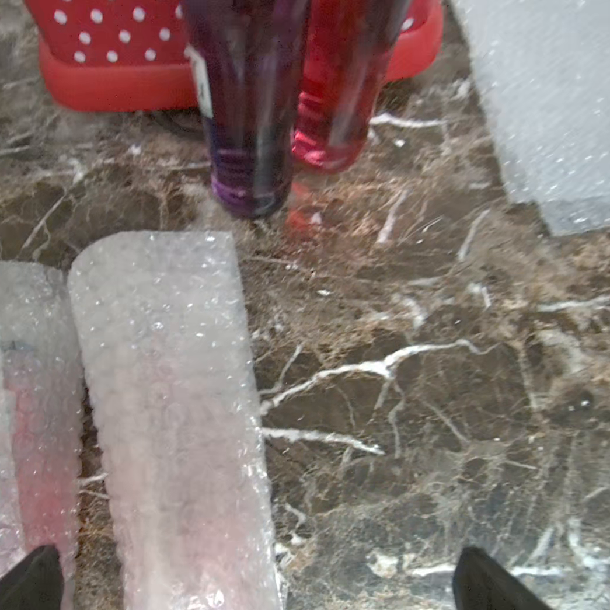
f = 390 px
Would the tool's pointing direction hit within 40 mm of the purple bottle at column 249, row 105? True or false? false
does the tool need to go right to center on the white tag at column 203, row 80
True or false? false
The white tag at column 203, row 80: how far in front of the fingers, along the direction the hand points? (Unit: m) 0.143 m
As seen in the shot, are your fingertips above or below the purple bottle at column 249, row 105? below
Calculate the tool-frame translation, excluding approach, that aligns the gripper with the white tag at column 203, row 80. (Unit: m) 0.024 m left and 0.108 m up
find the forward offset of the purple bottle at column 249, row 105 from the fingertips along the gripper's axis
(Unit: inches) 5.8 in
